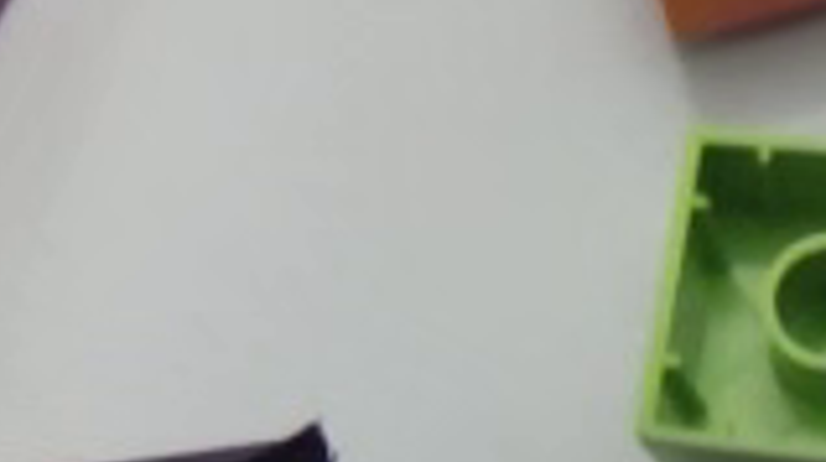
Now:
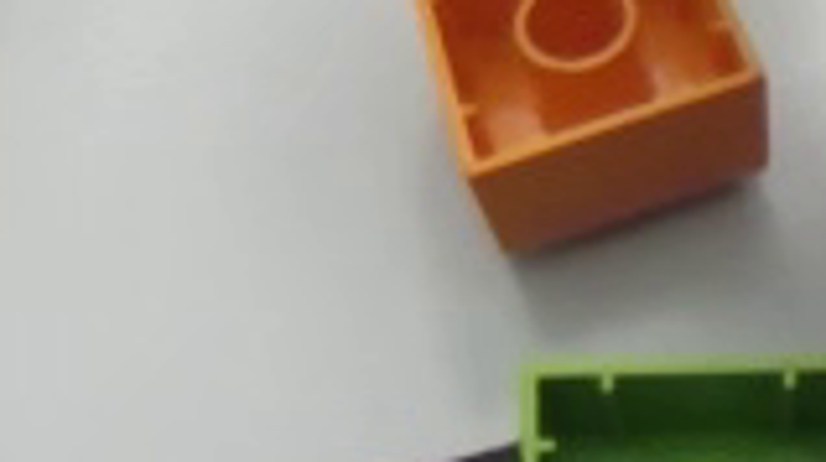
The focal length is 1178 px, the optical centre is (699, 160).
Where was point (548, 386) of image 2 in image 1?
[709, 152]
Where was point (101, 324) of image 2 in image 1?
[279, 107]
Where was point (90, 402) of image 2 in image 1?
[266, 176]
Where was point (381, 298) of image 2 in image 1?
[550, 83]
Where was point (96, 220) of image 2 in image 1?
[277, 15]
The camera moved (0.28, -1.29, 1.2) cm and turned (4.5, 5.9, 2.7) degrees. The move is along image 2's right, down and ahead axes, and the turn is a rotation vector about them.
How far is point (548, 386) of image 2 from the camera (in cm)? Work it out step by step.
Same point in image 1: (709, 152)
Lens distortion: small
Corrected for the turn = (709, 152) rotated by (-4.5, -5.9, -2.7) degrees = (589, 247)
Shift in y = 247 - 386 = -139 px
Pixels from centre = 247 - 160 = 87 px
Depth = (focal length * move down - pixels from centre * move ahead) / shift = (1178 * (-1.29) - 87 * 1.2) / (-139) = (-1519.62 - 104.4) / (-139) = -1624.02 / (-139) = 11.7 cm
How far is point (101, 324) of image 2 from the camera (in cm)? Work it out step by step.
Same point in image 1: (279, 107)
Lens distortion: too large to triangulate
Depth: about 13.3 cm
